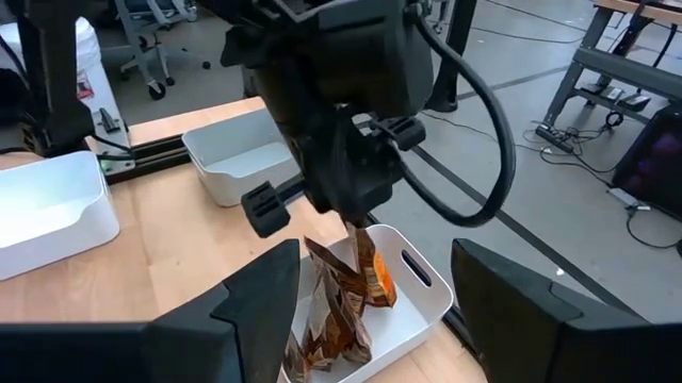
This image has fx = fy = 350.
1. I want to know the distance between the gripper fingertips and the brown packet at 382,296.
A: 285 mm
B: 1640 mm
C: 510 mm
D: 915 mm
A
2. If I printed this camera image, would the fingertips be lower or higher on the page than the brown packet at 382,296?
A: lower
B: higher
B
